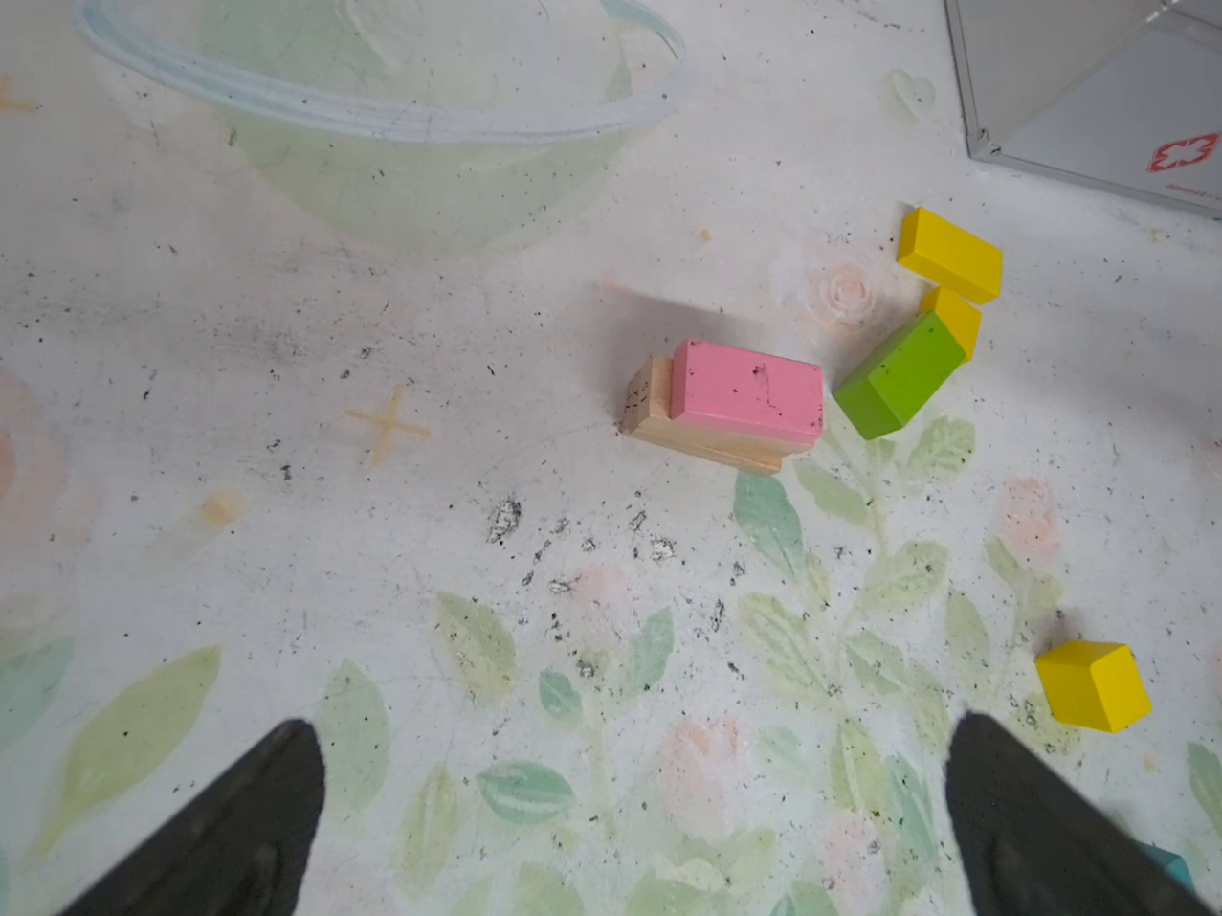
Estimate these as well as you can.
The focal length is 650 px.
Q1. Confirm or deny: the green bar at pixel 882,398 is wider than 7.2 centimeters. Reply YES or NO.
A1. NO

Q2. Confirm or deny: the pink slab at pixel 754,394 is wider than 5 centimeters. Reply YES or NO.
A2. NO

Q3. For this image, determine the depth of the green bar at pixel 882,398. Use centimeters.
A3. 30.9 centimeters

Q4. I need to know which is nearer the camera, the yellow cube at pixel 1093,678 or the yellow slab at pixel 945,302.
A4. the yellow cube

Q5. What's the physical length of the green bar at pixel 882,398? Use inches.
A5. 2.6 inches

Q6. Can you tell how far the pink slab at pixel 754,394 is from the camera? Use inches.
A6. 9.9 inches

